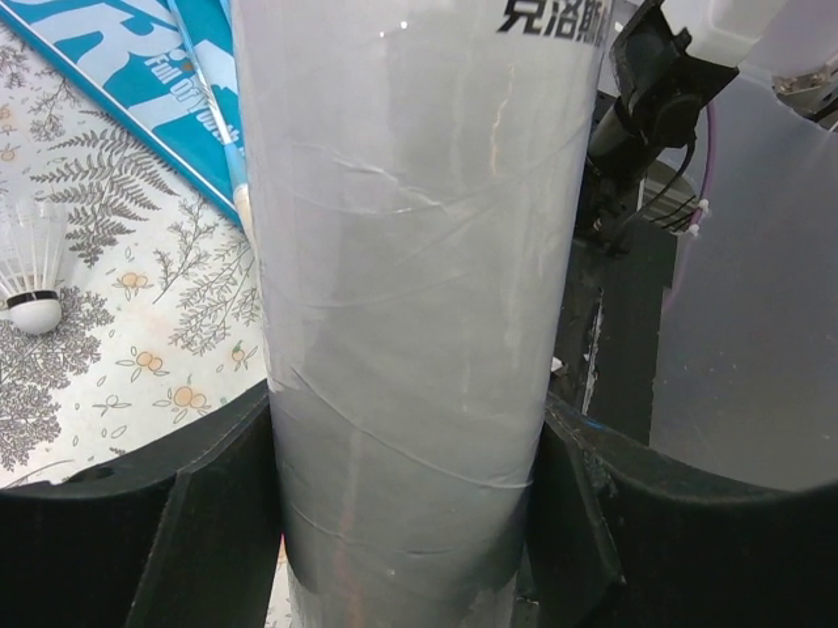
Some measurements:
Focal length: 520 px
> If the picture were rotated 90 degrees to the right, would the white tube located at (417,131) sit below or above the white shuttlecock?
below
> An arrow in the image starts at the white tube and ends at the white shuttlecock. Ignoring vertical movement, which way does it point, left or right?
left
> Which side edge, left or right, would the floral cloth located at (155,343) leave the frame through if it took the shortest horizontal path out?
left
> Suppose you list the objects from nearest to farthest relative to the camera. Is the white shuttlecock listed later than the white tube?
yes
